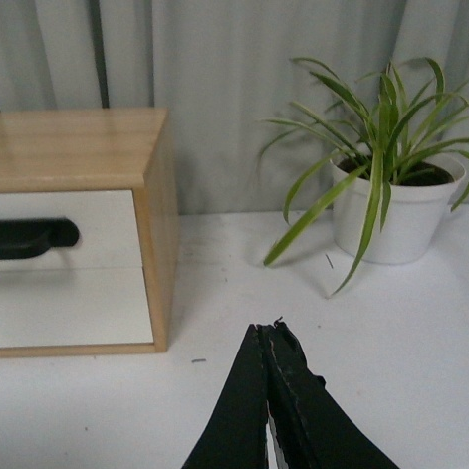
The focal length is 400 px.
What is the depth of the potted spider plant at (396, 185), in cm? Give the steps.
True span ≈ 27.6 cm
Edge pixels: (395, 65), (397, 262)
Apparent span = √((397 - 395)² + (262 - 65)²) = 197 px
Depth = focal length × true span / apparent span = 400 × 27.6 / 197 = 56.0 cm
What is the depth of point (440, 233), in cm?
63.7
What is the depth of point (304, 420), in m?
0.068
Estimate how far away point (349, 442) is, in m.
0.063
